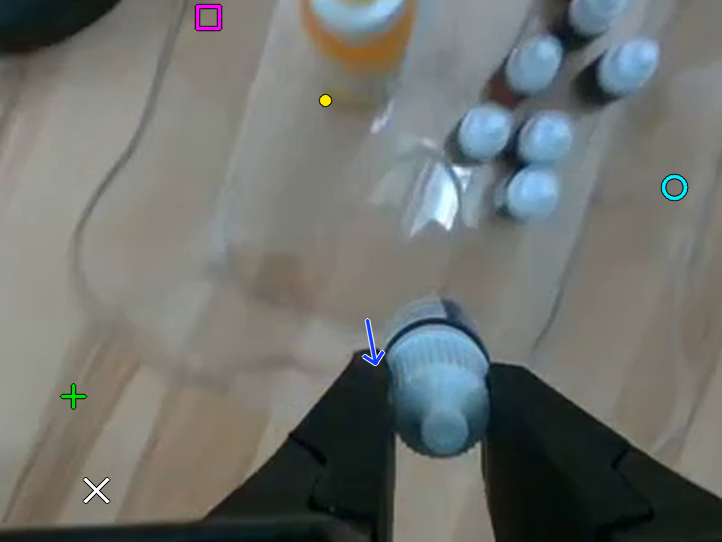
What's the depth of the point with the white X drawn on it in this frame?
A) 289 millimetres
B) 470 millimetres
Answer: A
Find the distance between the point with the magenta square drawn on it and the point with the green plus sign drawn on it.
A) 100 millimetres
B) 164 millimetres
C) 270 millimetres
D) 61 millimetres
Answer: B
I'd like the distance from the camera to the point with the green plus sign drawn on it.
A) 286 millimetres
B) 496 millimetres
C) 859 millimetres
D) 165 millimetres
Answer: A
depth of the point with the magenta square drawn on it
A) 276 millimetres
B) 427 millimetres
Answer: A
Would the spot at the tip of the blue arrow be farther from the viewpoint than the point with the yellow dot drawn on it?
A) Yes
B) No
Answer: B
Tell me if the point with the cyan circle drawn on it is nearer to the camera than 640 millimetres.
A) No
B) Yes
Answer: B
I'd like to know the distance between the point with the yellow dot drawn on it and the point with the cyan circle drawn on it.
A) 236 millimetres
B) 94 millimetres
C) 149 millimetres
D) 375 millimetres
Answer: C
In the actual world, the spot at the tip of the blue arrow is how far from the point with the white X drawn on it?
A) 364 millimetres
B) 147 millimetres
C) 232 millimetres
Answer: C
